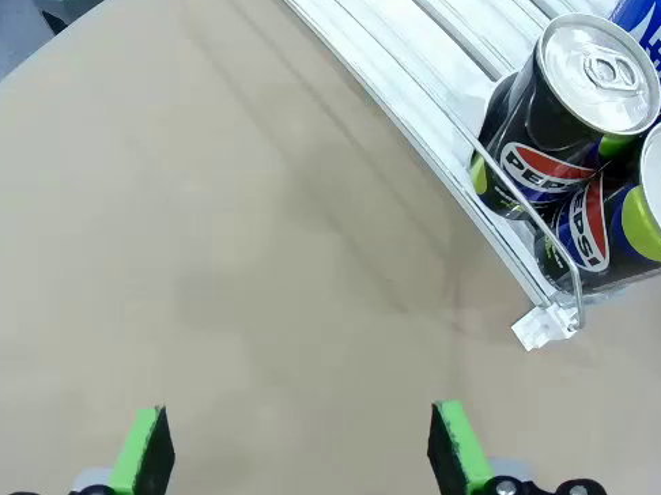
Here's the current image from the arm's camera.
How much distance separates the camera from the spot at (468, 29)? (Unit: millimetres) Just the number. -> 288
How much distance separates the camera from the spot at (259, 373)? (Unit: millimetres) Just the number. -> 257
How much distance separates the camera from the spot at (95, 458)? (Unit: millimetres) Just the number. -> 250
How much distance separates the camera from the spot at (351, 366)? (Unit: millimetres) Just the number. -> 255
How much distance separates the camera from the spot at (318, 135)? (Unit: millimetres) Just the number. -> 283
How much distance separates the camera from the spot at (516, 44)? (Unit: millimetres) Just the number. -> 285
